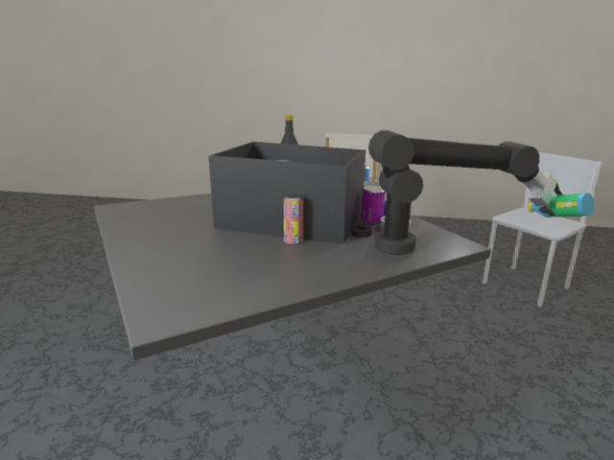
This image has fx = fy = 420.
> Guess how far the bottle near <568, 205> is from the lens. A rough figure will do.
1174 mm.
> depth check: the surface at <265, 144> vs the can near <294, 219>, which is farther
The surface at <265, 144>.
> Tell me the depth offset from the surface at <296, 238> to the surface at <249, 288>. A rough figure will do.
-228 mm.
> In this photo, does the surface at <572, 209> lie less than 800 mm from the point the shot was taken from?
No.
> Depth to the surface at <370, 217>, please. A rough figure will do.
1332 mm.
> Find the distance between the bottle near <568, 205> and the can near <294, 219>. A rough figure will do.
807 mm.
